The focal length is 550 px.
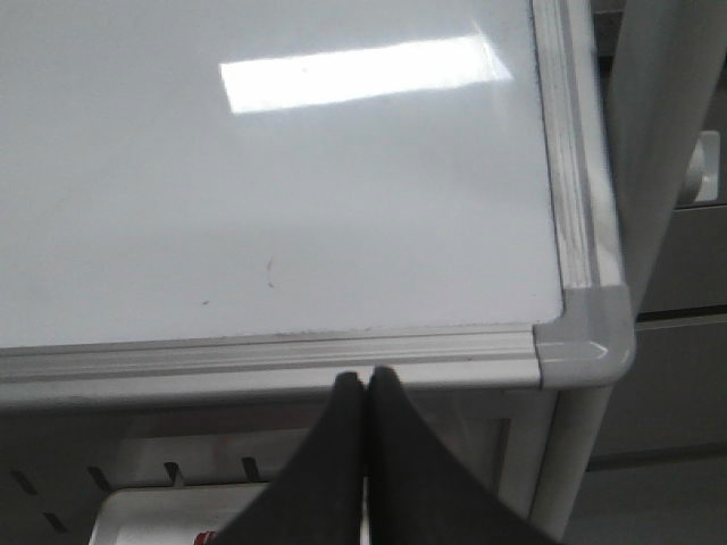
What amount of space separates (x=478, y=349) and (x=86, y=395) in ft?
0.409

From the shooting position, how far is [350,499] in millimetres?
70

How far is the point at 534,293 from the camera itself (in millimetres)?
183

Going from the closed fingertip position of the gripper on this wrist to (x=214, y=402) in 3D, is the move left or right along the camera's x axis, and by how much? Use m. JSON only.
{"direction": "left", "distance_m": 0.051}

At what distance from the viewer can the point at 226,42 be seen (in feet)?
0.664

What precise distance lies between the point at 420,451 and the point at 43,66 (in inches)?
7.75

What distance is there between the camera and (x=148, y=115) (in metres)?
0.199

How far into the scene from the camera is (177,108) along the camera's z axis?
0.652 feet

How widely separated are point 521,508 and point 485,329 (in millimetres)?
193

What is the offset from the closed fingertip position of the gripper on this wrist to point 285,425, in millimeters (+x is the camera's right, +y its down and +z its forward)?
(-32, 30, 93)

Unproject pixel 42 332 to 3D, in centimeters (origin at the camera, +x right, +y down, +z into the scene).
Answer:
(-10.9, 2.4, 18.8)

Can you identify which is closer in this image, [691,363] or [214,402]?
[214,402]

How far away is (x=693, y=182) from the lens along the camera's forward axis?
7.39 inches

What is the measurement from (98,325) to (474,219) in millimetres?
131

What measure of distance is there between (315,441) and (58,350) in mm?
136

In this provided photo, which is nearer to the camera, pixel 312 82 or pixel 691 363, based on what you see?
pixel 312 82

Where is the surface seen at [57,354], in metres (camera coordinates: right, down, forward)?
(-0.102, 0.031, 0.184)

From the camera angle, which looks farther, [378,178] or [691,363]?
[691,363]

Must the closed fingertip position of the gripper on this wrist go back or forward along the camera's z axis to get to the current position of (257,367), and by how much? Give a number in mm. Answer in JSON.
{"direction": "forward", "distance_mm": 63}

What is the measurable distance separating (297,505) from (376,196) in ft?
0.441

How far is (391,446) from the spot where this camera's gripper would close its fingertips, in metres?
0.034

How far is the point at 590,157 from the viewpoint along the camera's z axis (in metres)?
0.191

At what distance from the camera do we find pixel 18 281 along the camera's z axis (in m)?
0.190

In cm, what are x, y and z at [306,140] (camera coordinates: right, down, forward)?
(-2.2, -4.2, 19.6)

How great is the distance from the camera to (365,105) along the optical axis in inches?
7.79
